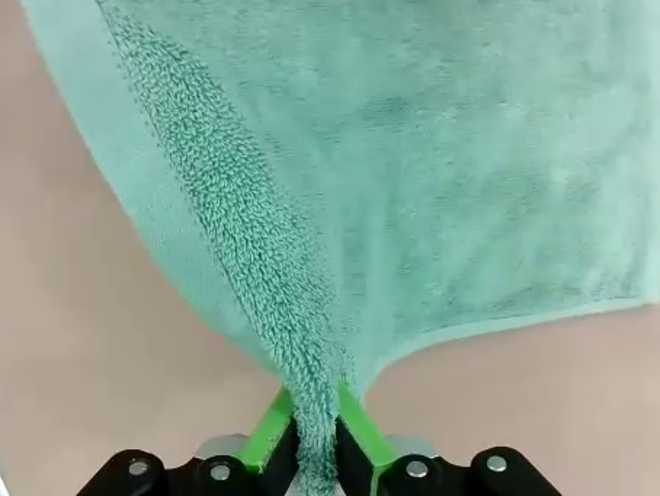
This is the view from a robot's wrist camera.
How much more distant than point [301, 90] is point [553, 298] in millimeters?
=> 42
How much more distant than point [345, 173] is point [615, 396] in millimeters?
=> 53
Need depth of point [23, 83] from the camera. Measure in millimeters.
=> 224
In three-dimensional space, how far apart are point [573, 112] and point [659, 31] in millimeters?
=> 86
distance from camera to point [573, 112] in millimeters?
=> 254
